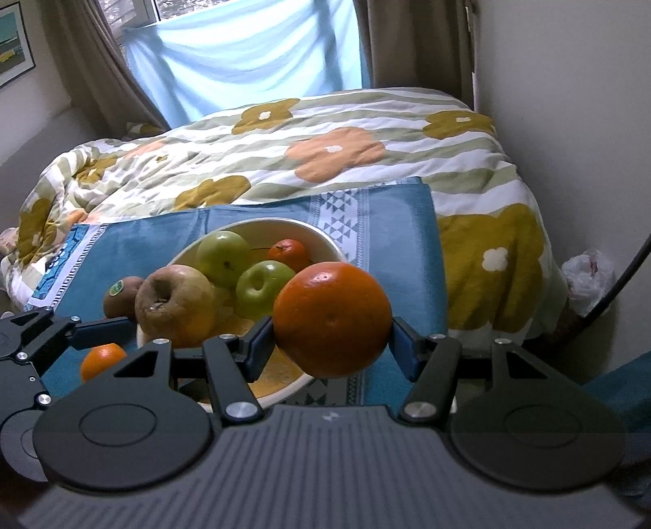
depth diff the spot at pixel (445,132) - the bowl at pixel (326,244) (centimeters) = 53.1
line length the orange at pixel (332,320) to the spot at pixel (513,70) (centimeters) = 109.2
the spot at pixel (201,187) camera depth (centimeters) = 83.7
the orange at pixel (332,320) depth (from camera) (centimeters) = 11.8
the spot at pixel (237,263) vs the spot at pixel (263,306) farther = spot at pixel (237,263)
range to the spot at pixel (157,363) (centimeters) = 7.2
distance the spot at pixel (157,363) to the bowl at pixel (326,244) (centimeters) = 20.7
